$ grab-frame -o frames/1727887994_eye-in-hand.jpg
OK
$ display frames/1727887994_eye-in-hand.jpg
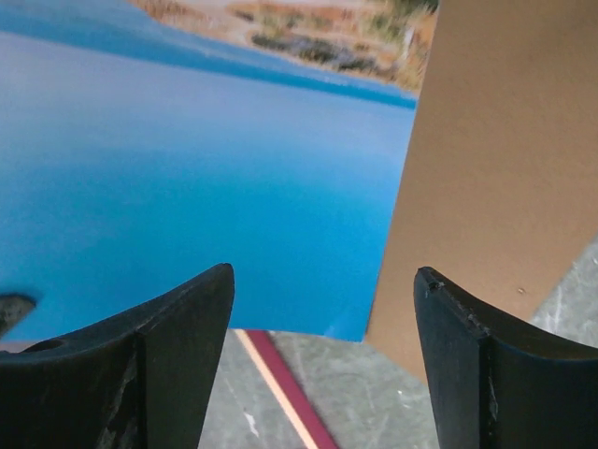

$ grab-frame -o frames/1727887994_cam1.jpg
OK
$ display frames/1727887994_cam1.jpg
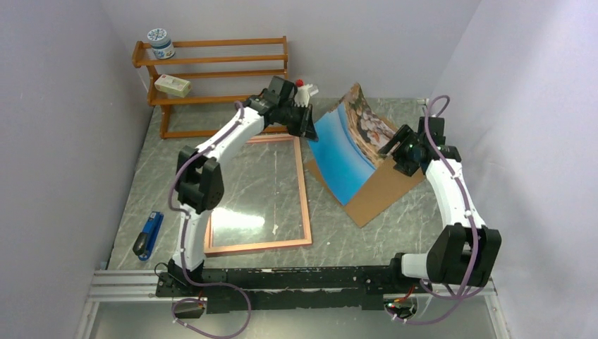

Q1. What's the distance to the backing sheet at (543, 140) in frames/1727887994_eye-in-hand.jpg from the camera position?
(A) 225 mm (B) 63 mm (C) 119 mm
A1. (A) 225 mm

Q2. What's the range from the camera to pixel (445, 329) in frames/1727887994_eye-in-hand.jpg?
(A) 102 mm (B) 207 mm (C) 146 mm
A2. (A) 102 mm

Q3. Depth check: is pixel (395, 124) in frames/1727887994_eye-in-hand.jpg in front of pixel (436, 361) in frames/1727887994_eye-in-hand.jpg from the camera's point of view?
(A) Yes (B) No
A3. (B) No

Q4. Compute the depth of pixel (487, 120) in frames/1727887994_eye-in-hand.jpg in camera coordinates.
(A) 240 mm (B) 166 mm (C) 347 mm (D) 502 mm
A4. (A) 240 mm

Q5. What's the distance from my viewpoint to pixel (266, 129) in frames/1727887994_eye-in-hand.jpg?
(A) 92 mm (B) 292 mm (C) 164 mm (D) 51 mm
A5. (B) 292 mm

